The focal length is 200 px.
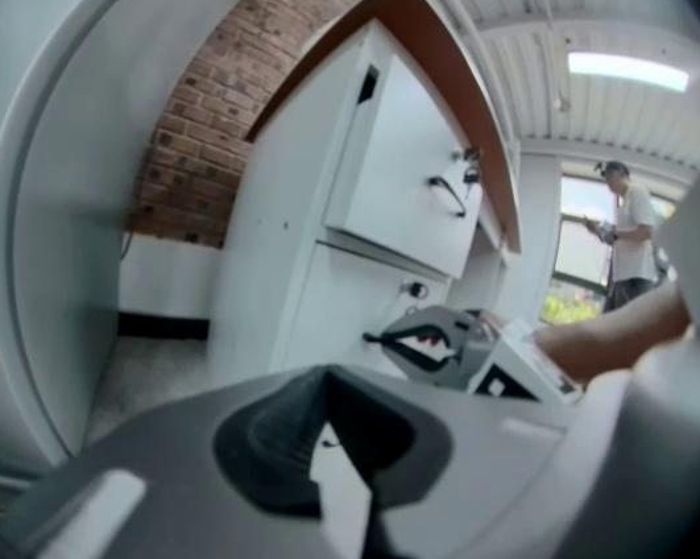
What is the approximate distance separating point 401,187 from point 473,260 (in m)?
0.74

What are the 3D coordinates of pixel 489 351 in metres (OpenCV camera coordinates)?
(0.114, 0.058, 0.144)

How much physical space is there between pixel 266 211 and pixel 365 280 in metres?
0.15

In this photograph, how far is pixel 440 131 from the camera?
18.4cm

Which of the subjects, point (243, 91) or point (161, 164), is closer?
point (161, 164)

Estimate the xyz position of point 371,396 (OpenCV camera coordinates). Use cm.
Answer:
(0.9, 4.5, 7.3)

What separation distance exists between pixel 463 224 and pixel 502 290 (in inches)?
35.35

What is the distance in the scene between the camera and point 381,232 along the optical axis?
0.16 m

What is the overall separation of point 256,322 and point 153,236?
58.4 centimetres

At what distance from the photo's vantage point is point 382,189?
0.482 feet

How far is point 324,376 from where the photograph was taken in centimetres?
10.2

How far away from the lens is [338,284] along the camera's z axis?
18.0 centimetres

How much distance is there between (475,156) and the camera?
198 millimetres

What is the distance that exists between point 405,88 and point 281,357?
264 millimetres

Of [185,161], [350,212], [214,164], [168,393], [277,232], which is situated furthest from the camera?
[214,164]

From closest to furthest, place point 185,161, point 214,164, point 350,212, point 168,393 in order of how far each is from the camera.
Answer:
point 350,212, point 168,393, point 185,161, point 214,164

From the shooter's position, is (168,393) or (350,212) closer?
(350,212)

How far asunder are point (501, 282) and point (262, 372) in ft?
3.66

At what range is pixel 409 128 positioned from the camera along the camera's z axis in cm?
14.9

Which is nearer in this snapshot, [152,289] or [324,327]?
[324,327]

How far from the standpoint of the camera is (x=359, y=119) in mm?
134

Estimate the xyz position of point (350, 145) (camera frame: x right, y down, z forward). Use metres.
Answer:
(0.002, -0.104, 0.137)

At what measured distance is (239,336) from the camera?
240mm
